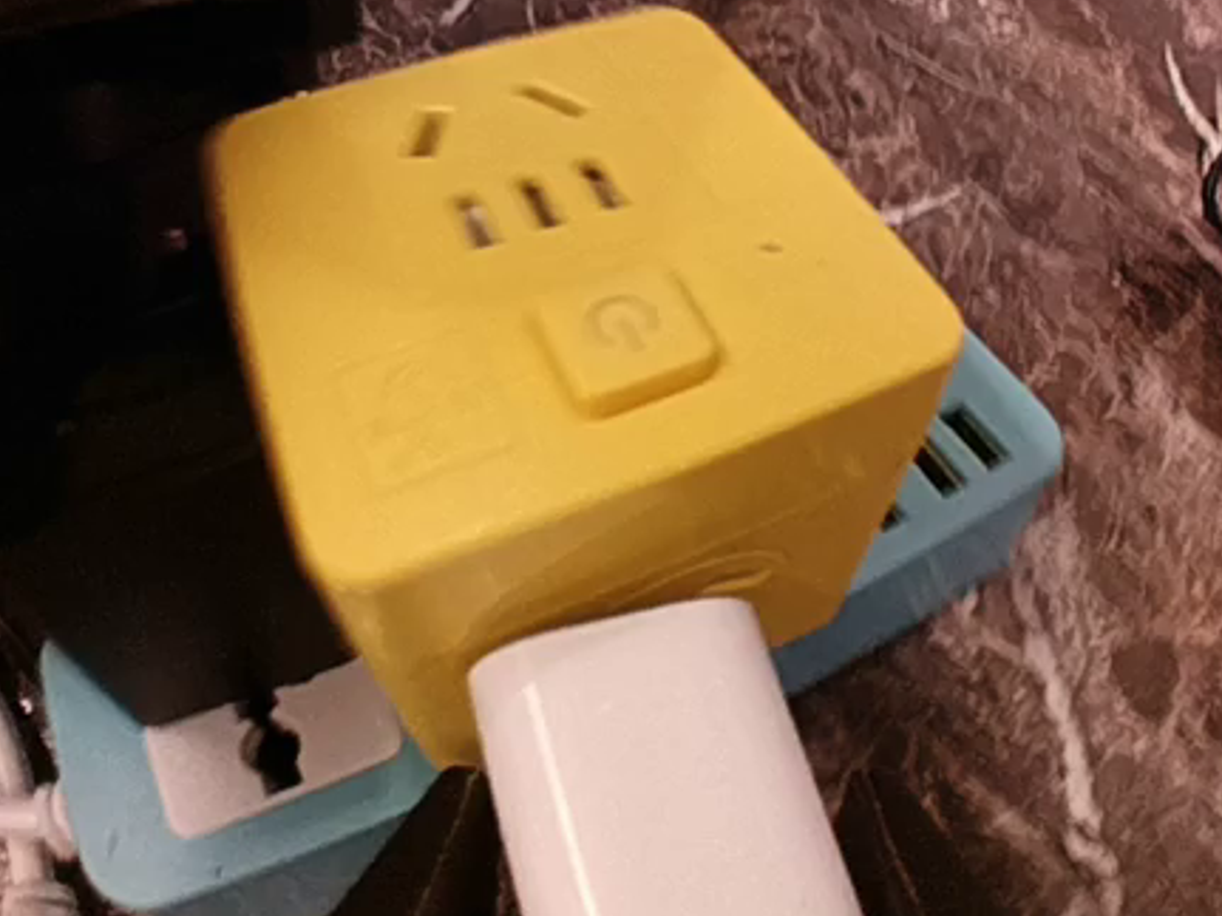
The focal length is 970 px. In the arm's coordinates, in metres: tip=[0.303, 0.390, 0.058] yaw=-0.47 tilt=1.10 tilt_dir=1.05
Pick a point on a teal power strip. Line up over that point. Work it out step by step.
Teal power strip: at (248, 883)
Spot straight below the gripper: (668, 814)
Error right in the image ~ -0.052 m
Error up in the image ~ -0.011 m
Image right, in the arm's axes = (cos(yaw), sin(yaw)) = (cos(-0.47), sin(-0.47)) = (0.892, -0.453)
Image up, in the arm's axes = (-sin(yaw), cos(yaw)) = (0.453, 0.892)
Move = error right * image right + error up * image up = -0.052 * (0.892, -0.453) + (-0.011) * (0.453, 0.892) = (-0.051, 0.014) m
New position = tip + move = (0.303, 0.390) + (-0.051, 0.014) = (0.252, 0.404) m
Length of the move = sqrt((-0.051)**2 + 0.014**2) = 0.053 m
Already lined up (within 0.02 m)? 0.053 >= 0.02, so no
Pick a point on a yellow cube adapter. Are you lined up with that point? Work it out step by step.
Yellow cube adapter: at (593, 353)
Spot straight below the gripper: (668, 814)
Error right in the image ~ -0.010 m
Error up in the image ~ 0.028 m
Image right, in the arm's axes = (cos(yaw), sin(yaw)) = (cos(-0.47), sin(-0.47)) = (0.892, -0.453)
Image up, in the arm's axes = (-sin(yaw), cos(yaw)) = (0.453, 0.892)
Move = error right * image right + error up * image up = -0.010 * (0.892, -0.453) + 0.028 * (0.453, 0.892) = (0.004, 0.030) m
New position = tip + move = (0.303, 0.390) + (0.004, 0.030) = (0.307, 0.420) m
Length of the move = sqrt(0.004**2 + 0.030**2) = 0.030 m
Lined up (within 0.02 m)? 0.030 >= 0.02, so no
